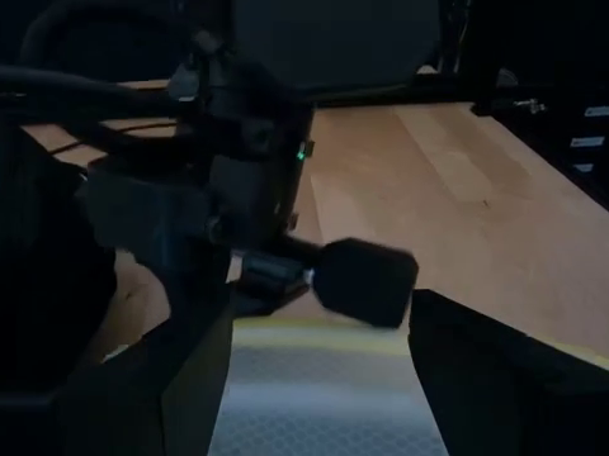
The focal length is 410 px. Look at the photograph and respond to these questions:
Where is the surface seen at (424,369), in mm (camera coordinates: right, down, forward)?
(26, 32, 93)

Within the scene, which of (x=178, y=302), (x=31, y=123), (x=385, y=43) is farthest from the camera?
(x=31, y=123)

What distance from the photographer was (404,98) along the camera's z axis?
0.583 m

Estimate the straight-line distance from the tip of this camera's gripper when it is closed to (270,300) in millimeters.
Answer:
89

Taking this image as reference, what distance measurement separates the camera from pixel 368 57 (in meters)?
0.131

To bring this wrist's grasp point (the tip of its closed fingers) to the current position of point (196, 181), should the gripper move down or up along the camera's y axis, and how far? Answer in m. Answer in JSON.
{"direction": "up", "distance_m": 0.037}

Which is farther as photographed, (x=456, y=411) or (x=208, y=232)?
(x=208, y=232)

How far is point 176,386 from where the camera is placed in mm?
62

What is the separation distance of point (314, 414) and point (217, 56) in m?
0.178

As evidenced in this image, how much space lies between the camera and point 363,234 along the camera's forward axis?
0.343 m

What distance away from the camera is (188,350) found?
0.225ft

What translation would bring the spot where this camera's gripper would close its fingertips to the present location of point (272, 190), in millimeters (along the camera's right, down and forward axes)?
(-14, -35, 50)

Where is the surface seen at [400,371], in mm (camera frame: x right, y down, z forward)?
(54, 82, 236)

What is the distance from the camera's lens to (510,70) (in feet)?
1.875

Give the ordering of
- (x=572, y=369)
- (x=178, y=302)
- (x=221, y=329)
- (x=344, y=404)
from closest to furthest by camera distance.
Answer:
(x=572, y=369), (x=221, y=329), (x=178, y=302), (x=344, y=404)

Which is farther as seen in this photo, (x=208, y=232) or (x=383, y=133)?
(x=383, y=133)

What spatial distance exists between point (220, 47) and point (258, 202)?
55 millimetres

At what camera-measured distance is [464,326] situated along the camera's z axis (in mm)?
80

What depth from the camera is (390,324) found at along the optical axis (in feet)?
0.601

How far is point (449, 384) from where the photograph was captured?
0.083 m

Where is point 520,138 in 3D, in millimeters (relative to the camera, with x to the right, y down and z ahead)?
(249, -103, 493)

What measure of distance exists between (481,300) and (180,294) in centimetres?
21.1

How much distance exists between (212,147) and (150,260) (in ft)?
0.159

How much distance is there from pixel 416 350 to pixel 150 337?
2.34 inches

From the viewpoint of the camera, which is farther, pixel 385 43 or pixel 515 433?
pixel 385 43

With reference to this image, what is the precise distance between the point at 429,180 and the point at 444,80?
252mm

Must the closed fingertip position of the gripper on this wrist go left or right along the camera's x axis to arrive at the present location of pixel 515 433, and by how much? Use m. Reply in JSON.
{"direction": "right", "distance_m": 0.031}
